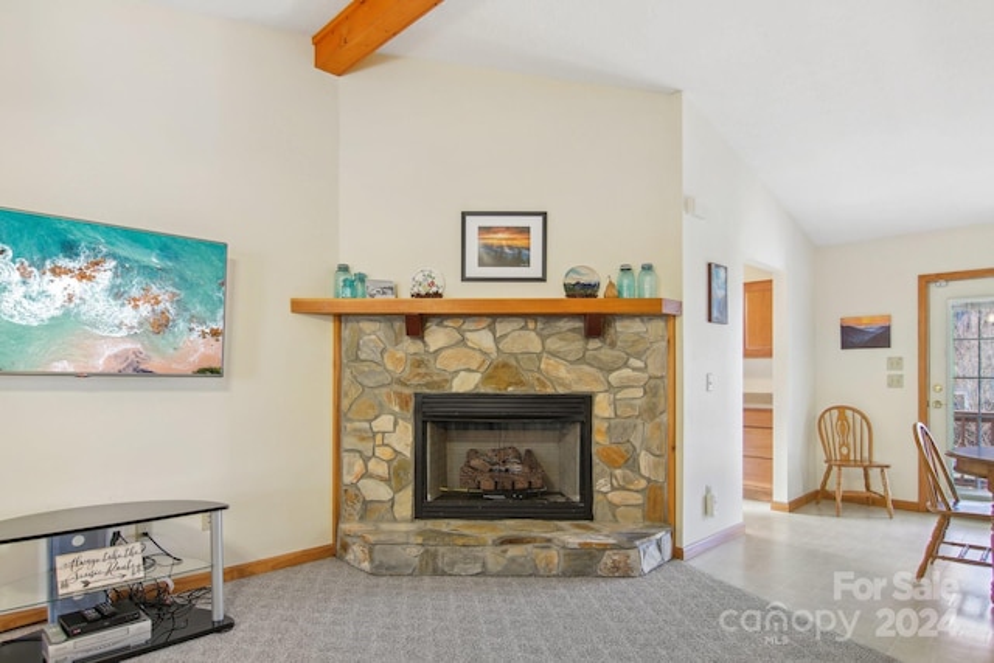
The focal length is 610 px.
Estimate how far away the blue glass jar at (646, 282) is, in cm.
346.9
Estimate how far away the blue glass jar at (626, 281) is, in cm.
347.4
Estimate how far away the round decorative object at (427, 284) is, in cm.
347.7
